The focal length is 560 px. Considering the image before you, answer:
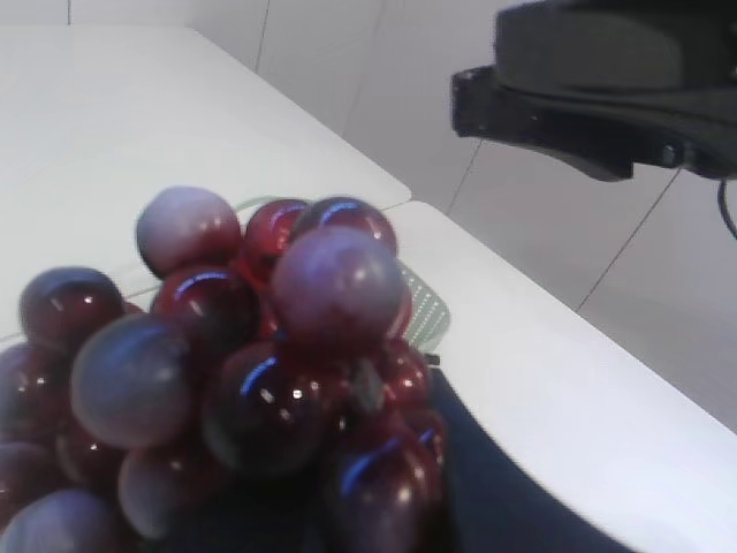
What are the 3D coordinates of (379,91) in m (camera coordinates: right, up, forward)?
(0.025, 0.416, 1.422)

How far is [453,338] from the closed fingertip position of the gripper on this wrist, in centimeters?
51.5

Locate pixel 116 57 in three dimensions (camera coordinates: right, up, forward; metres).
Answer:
(-0.397, 0.316, 0.900)

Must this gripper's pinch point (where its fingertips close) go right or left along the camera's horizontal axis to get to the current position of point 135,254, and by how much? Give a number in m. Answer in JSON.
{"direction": "left", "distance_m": 0.238}

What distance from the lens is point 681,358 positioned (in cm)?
121.3

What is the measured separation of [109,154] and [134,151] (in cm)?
3.1

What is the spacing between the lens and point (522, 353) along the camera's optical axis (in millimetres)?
642

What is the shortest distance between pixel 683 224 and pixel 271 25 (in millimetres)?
909

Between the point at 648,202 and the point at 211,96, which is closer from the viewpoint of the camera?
the point at 211,96

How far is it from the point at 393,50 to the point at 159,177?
2.738ft

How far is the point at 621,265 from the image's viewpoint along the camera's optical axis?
1.21 m

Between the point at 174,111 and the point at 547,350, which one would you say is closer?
the point at 547,350

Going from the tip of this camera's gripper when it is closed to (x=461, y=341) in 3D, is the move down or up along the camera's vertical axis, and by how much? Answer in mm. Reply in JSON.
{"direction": "down", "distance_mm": 60}

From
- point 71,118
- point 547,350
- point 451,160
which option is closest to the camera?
point 547,350

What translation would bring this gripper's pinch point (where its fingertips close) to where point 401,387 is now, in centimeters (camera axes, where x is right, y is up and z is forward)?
(0.3, 1.0, -2.6)

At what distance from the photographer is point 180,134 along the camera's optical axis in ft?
2.56

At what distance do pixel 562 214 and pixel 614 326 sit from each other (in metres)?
0.28

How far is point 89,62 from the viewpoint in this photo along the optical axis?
0.86 m

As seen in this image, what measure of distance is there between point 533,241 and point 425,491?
128.6 cm

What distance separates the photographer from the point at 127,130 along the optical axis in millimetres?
746

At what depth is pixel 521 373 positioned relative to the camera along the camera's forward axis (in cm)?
61.4

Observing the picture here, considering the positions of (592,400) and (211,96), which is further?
(211,96)

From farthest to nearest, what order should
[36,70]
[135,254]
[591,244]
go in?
[591,244]
[36,70]
[135,254]

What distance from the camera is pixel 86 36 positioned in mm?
925

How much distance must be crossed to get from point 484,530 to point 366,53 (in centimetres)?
146.0

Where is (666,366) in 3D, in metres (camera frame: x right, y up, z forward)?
(0.645, -0.237, 1.244)

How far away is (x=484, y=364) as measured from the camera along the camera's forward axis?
23.90 inches
